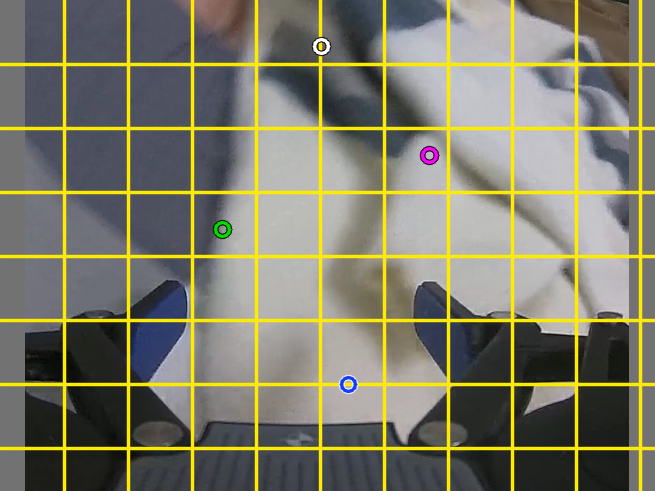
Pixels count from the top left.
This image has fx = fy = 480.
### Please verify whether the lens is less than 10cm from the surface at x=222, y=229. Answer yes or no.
no

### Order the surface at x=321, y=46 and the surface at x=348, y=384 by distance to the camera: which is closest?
the surface at x=348, y=384

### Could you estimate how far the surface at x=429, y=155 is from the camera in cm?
25.7cm

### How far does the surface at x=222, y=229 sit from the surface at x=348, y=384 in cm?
8.9cm

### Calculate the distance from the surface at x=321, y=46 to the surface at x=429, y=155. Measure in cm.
8.9cm

